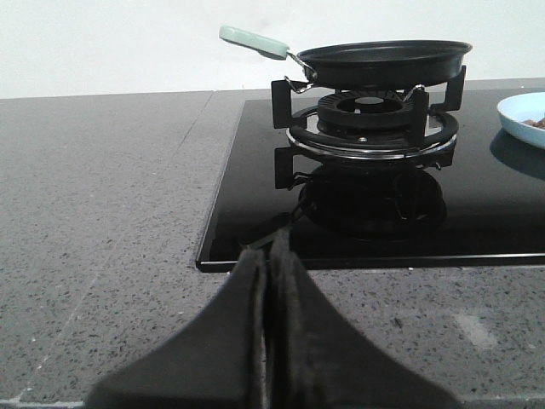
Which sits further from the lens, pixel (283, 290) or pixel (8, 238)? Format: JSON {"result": "pixel (8, 238)"}
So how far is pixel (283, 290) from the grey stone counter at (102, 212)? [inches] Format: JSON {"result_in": 10.3}
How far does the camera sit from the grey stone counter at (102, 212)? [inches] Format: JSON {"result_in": 12.8}
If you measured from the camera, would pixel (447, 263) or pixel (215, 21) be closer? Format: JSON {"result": "pixel (447, 263)"}
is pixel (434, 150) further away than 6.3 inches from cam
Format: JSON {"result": true}
